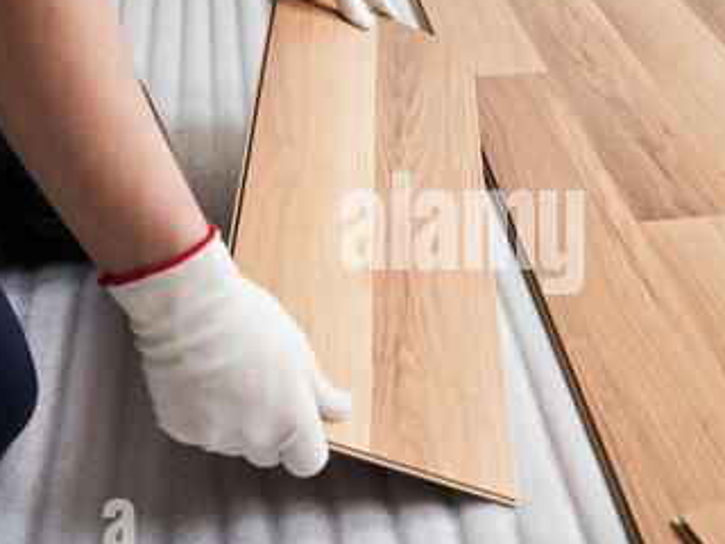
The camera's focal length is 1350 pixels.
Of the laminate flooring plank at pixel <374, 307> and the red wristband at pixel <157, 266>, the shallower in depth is the red wristband.
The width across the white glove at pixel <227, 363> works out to 4.7 in.
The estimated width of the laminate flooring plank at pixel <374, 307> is 8.2 in.
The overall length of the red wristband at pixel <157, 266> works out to 3.4 in.
